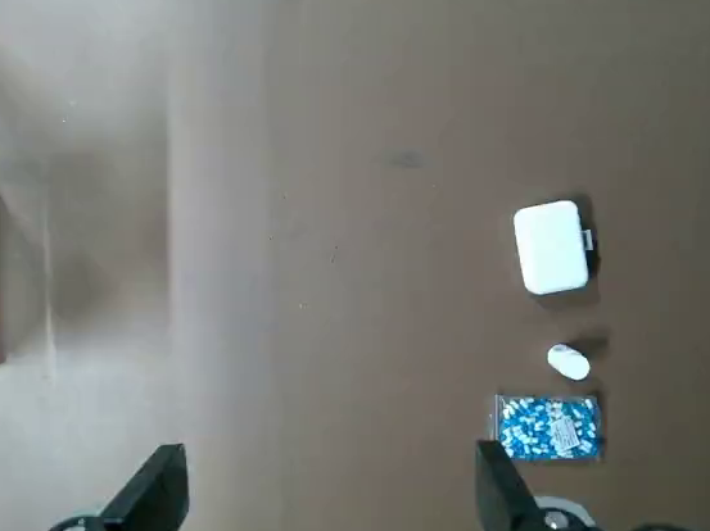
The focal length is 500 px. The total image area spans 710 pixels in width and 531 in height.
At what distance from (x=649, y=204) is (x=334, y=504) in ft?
1.86

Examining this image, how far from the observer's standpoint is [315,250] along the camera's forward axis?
643mm

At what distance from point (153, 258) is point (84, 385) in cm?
19.5

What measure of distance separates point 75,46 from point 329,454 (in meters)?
0.62

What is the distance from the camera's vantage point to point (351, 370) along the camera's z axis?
0.65 m

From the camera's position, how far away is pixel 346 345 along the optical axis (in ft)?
2.12

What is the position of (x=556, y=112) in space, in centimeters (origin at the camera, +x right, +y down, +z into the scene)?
(25.6, -19.5, 62.7)

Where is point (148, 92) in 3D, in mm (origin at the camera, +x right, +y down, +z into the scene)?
(-264, -221, 639)

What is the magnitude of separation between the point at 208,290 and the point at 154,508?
55.0cm

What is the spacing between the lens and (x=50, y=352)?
658 millimetres

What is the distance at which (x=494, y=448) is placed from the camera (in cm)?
13.4

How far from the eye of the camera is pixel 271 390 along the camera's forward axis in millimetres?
652

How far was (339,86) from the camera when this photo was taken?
0.63 meters

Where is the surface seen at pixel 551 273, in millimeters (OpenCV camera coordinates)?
(240, 10, 602)

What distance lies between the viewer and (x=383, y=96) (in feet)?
2.07

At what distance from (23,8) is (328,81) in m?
0.40

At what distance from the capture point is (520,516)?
4.06 inches

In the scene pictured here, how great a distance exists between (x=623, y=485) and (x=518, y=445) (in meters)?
0.16
